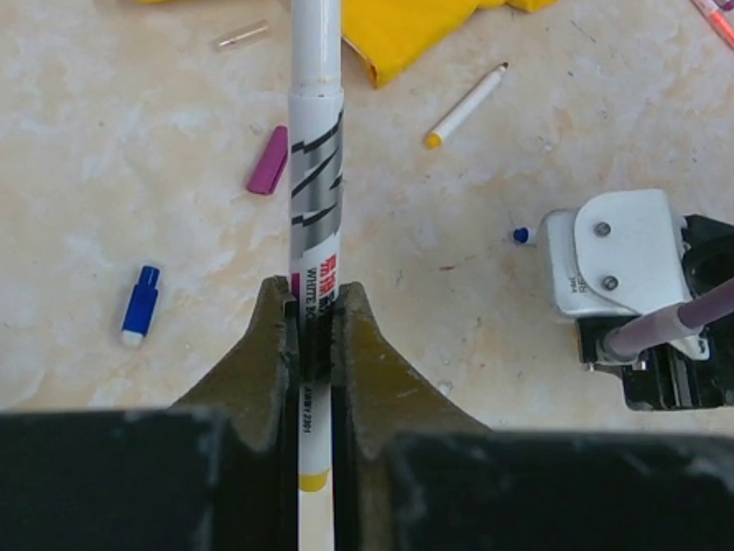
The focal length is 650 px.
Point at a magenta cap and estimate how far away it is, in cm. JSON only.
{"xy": [267, 160], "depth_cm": 34.8}
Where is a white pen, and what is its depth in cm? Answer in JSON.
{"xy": [315, 134], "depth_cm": 11.0}
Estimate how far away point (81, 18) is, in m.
0.35
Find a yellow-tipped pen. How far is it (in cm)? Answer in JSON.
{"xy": [466, 107], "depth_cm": 39.7}
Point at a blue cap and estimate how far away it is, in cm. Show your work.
Location: (142, 303)
Endpoints: (130, 344), (153, 266)
Span in pixels = √((153 - 130)² + (344 - 266)²) = 81 px
True span ≈ 3.8 cm
Distance = focal length × true span / span in pixels = 650 × 3.8 / 81 = 30.5 cm
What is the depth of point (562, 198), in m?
0.41
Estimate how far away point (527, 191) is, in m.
0.40
